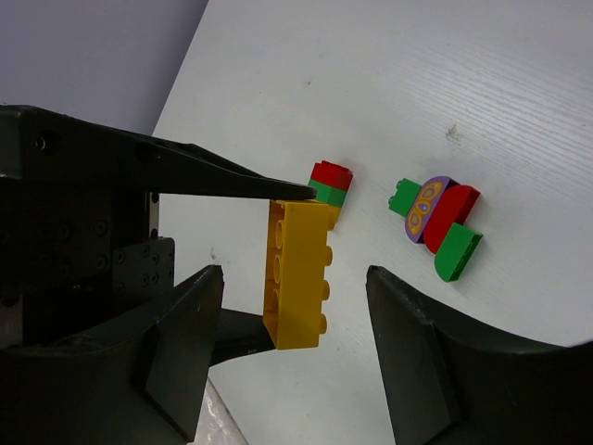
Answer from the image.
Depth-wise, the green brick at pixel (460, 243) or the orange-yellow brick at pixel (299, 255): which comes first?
the orange-yellow brick
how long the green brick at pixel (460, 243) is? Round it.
2 inches
